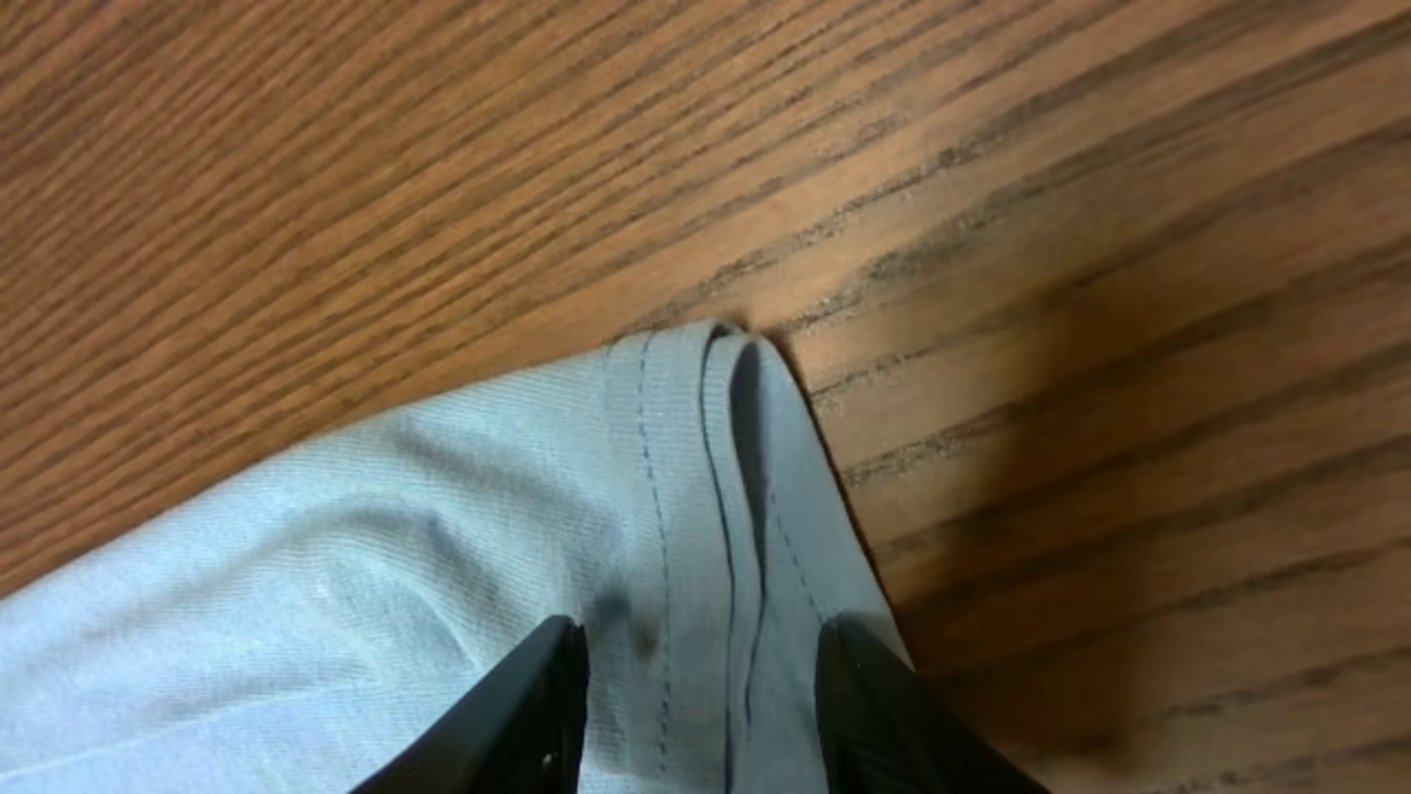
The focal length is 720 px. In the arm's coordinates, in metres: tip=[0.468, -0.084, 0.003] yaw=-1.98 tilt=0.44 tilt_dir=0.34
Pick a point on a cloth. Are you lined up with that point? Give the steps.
Cloth: pixel (600, 488)
Going straight down, the gripper lands at: (713, 634)
Error right in the image ≈ -0.018 m
Error up in the image ≈ 0.019 m
Image right, in the arm's axes = (cos(yaw), sin(yaw)) = (cos(-1.98), sin(-1.98)) = (-0.398, -0.917)
Image up, in the arm's axes = (-sin(yaw), cos(yaw)) = (0.917, -0.398)
Move = error right * image right + error up * image up = -0.018 * (-0.398, -0.917) + 0.019 * (0.917, -0.398) = (0.025, 0.009) m
Target = tip + move = (0.468, -0.084) + (0.025, 0.009) = (0.493, -0.075) m
Distance to move = sqrt(0.025^2 + 0.009^2) = 0.027 m
Lined up (within 0.02 m)? 0.027 >= 0.02, so no
